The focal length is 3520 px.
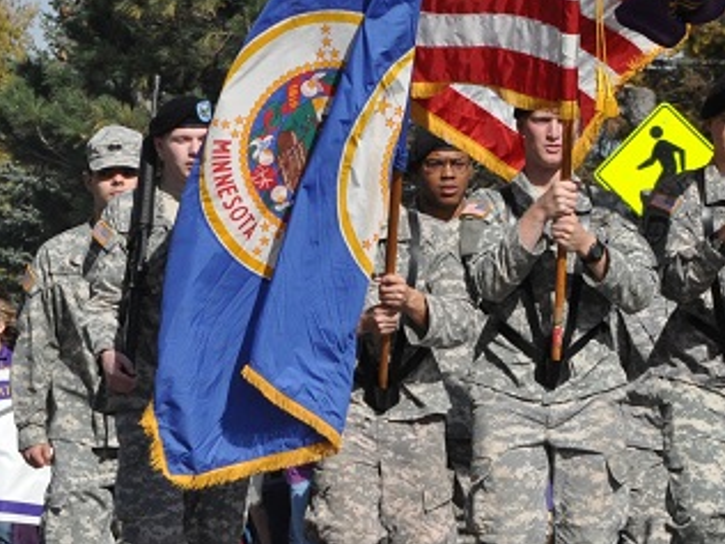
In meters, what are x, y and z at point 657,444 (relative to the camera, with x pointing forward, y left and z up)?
(11.77, -0.98, -0.57)

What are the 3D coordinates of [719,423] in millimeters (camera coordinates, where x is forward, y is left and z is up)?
(11583, -1166, -494)

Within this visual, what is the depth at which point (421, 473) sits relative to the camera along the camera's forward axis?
11112 millimetres

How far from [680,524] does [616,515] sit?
0.27m

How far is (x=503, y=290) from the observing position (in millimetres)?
11275

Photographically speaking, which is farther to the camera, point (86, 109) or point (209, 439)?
point (86, 109)

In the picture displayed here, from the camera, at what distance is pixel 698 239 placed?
11.5 meters

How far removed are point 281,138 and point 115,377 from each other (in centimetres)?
90

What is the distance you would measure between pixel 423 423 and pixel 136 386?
3.06 ft

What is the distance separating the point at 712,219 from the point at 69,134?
31834 mm

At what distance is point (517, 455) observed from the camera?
11.4 m

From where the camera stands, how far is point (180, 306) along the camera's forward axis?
10.7 meters

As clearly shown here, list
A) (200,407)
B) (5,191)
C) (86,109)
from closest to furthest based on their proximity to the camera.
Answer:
(200,407)
(86,109)
(5,191)

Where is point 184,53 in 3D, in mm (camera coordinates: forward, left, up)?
(42115, 2129, 2610)

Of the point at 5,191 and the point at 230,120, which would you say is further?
the point at 5,191

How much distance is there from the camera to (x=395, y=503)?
434 inches

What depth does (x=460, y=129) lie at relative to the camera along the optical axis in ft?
38.9

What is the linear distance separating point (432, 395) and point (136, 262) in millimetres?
1034

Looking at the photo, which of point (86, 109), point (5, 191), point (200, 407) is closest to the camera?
point (200, 407)

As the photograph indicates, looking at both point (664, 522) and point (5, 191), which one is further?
point (5, 191)

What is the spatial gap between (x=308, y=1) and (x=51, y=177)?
116 feet

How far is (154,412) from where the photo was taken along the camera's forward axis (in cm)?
1066

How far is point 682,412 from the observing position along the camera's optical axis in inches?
457
